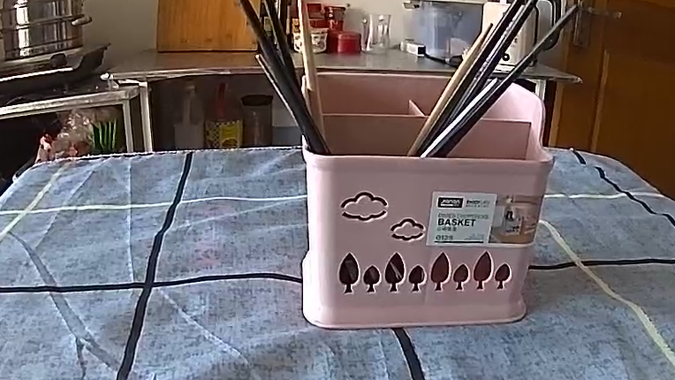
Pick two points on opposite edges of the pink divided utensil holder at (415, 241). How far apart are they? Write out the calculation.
Real size ≈ 13.9 cm
Edge pixels: (307, 200), (540, 205)
Size in pixels = √((540 - 307)² + (205 - 200)²) = 233 px
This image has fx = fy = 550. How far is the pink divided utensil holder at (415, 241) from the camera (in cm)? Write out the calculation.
Depth = focal length × real size / size in pixels = 550 × 13.9 / 233 = 32.8 cm
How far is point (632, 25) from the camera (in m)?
1.39
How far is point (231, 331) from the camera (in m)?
0.32
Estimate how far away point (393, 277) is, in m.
0.34
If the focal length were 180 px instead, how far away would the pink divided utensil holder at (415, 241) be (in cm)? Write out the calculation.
Depth = focal length × real size / size in pixels = 180 × 13.9 / 233 = 10.7 cm
